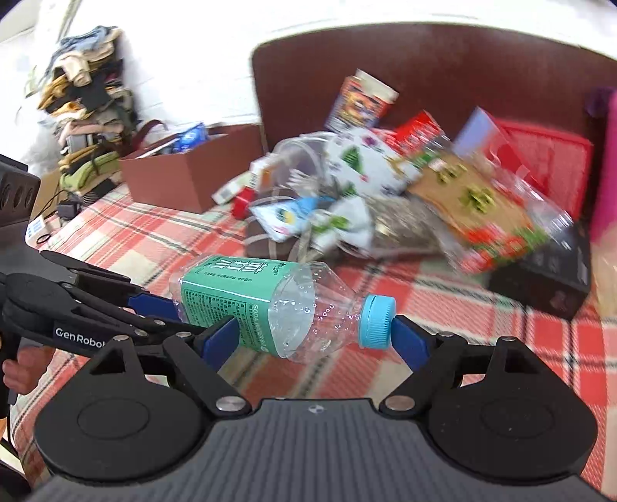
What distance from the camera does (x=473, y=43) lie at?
0.245 metres

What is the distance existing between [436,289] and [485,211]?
0.089 m

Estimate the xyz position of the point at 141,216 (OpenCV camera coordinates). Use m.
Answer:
(-0.338, -0.061, 0.481)

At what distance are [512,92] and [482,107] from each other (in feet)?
0.158

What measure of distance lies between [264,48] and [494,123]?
0.373 meters

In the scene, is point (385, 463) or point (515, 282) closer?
point (385, 463)

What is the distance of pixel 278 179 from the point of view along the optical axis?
43.1 cm

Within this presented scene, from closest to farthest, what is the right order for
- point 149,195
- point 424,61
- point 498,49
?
point 498,49 < point 424,61 < point 149,195

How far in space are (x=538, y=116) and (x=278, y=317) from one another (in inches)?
14.50

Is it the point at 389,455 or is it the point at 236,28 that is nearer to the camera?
the point at 389,455

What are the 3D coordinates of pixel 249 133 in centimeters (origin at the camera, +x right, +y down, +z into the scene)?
(-12.3, -21.0, 48.9)

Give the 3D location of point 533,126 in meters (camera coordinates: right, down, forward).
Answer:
(0.264, -0.149, 0.255)

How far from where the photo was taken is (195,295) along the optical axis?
0.538 ft

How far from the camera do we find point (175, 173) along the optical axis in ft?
1.368

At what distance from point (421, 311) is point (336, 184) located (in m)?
0.166

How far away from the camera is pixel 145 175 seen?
47.3 cm

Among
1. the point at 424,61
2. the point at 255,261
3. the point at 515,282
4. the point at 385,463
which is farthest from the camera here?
the point at 424,61

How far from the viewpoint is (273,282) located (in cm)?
15.3

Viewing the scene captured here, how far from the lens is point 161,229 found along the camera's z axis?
0.422m

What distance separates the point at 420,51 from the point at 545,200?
0.252m

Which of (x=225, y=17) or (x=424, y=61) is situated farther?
(x=225, y=17)

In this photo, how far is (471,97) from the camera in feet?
0.949

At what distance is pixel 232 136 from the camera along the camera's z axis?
1.498 ft
